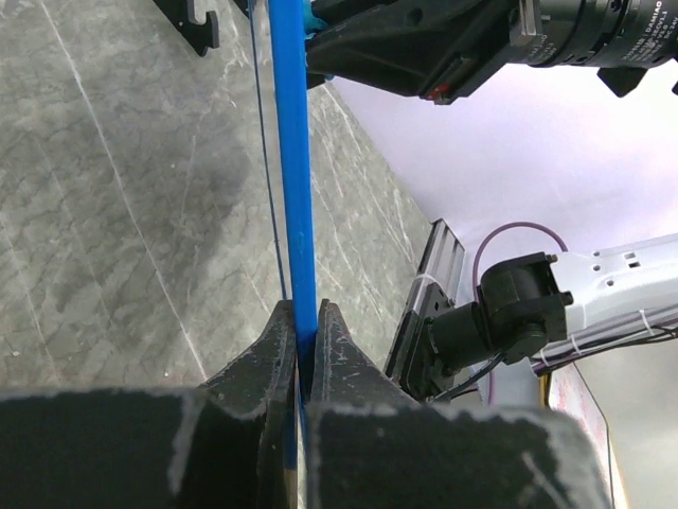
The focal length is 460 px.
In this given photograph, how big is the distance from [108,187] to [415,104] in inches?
19.57

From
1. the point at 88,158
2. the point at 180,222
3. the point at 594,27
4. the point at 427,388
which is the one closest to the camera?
the point at 594,27

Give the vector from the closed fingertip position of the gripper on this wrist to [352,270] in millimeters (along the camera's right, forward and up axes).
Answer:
(21, 317, 2)

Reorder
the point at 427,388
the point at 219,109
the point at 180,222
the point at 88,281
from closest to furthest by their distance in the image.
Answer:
the point at 88,281 → the point at 180,222 → the point at 219,109 → the point at 427,388

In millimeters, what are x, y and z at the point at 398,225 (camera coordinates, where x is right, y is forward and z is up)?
(80, 614, 39)

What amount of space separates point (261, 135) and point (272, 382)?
399mm

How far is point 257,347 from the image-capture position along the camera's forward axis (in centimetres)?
10.1

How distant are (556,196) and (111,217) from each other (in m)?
0.622

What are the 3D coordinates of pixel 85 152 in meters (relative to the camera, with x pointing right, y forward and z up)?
(-0.159, 0.283, 0.064)

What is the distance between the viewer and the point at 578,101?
0.614m

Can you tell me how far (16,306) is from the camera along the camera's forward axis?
21.4cm

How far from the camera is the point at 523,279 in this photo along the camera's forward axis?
433 mm

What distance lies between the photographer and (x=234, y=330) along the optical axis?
31.2 cm

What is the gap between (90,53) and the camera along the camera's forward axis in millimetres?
324

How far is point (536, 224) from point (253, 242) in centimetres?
51.4

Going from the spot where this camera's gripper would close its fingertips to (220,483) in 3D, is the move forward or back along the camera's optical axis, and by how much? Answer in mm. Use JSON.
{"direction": "back", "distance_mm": 107}

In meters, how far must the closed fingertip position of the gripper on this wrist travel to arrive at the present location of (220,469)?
0.107

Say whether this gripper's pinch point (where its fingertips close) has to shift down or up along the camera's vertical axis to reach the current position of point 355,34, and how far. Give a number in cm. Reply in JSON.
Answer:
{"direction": "up", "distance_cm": 12.8}

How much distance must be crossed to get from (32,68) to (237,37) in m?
0.269

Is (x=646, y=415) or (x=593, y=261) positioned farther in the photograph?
(x=646, y=415)

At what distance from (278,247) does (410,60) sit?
199 millimetres

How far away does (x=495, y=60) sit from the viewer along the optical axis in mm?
220

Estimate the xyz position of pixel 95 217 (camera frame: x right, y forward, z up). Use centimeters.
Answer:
(-14.4, 26.8, 2.2)

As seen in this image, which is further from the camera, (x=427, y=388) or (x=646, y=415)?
(x=646, y=415)

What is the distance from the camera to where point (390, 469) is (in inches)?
1.21

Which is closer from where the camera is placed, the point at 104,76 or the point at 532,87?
the point at 104,76

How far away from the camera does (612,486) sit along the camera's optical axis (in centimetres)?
79.6
